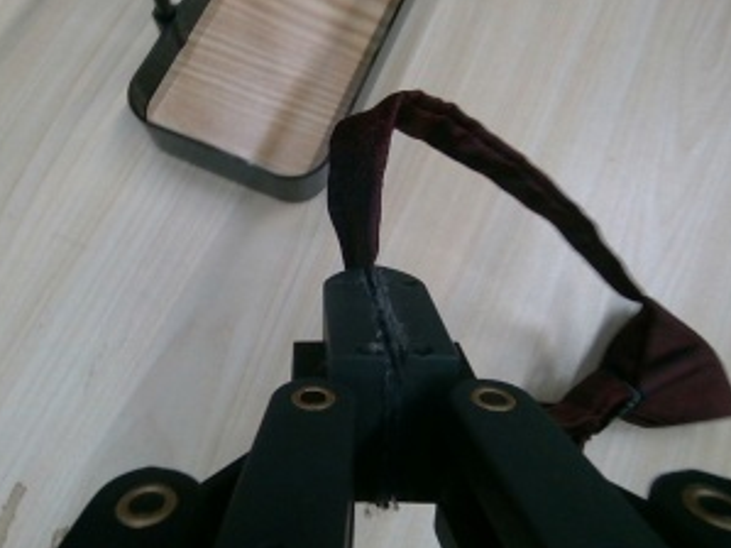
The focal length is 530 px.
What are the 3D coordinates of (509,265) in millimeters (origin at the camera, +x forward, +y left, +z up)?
(261, -69, 4)

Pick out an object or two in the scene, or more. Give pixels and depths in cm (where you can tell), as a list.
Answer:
- strap [465,145]
- bow [661,377]: 23.7 cm

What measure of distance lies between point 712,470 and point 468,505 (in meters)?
0.230

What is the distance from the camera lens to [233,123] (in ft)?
0.840

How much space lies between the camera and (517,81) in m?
0.287

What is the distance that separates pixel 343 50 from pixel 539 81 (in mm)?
105

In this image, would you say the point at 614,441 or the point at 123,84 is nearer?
the point at 614,441

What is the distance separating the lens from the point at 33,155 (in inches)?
9.92

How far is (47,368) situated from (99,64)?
0.159 meters

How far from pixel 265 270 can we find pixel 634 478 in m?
0.190

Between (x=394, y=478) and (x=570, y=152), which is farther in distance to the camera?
(x=570, y=152)

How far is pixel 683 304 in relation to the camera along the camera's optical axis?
0.265 meters

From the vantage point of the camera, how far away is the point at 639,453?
0.245 meters

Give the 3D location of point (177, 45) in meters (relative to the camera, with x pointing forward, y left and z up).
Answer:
(0.258, 0.094, 0.114)

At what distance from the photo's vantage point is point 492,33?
29.4cm

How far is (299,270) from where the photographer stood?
250mm

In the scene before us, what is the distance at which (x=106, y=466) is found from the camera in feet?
0.723

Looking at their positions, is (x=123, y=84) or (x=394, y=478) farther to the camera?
(x=123, y=84)
